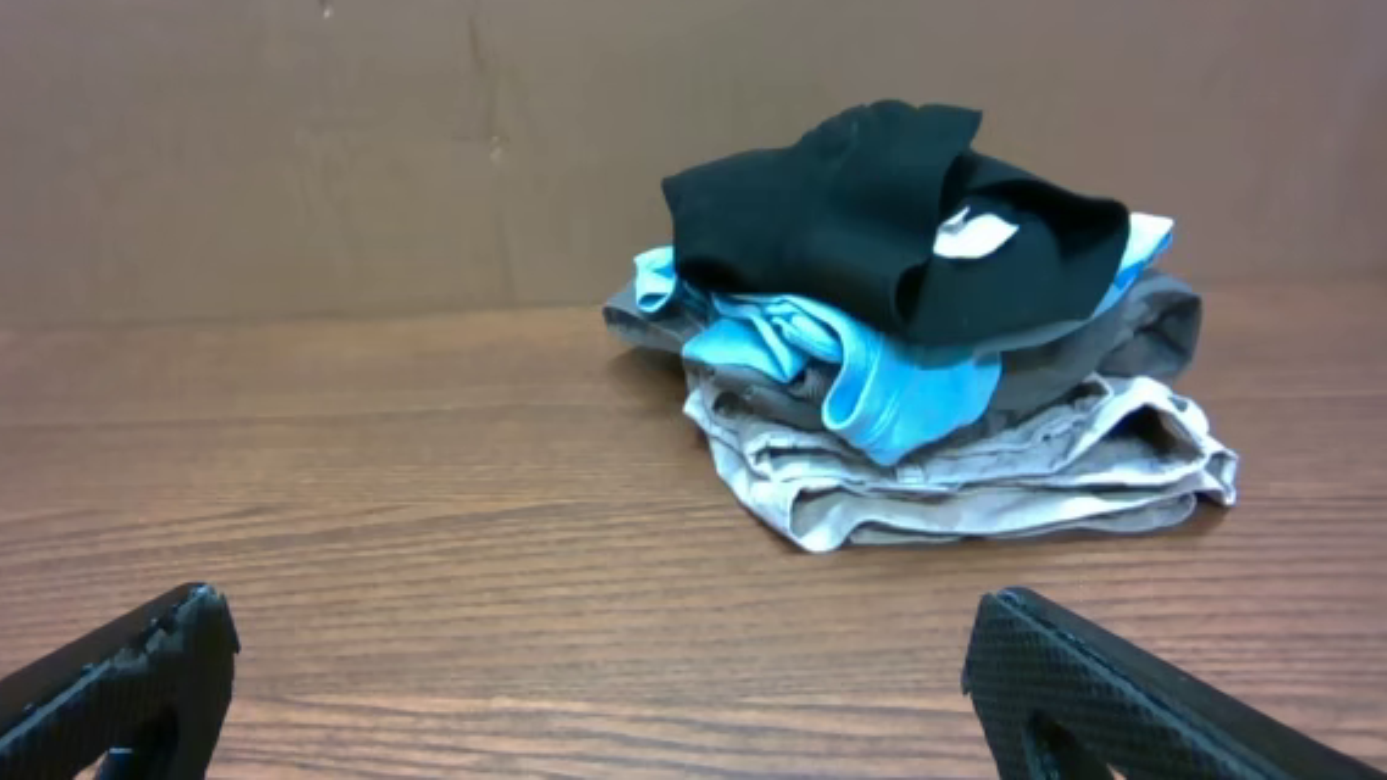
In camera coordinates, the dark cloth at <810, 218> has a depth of 0.379 meters.
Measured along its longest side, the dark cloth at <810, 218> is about 0.211 meters.
